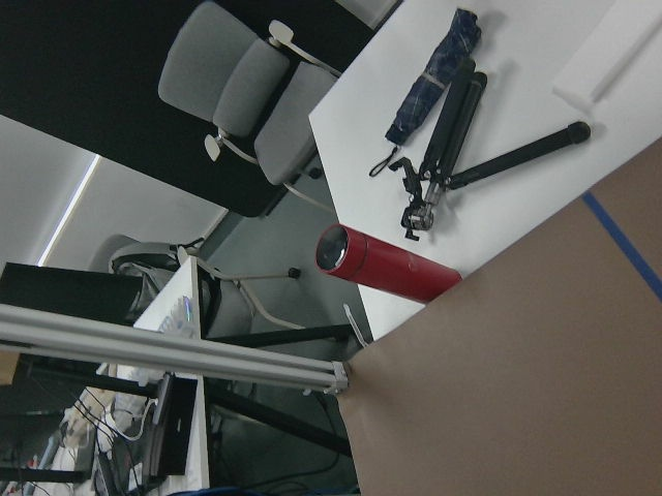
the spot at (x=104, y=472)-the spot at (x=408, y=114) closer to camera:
spot at (x=408, y=114)
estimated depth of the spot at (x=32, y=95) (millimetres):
1831
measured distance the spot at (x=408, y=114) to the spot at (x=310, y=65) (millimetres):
1238
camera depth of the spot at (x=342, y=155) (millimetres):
996
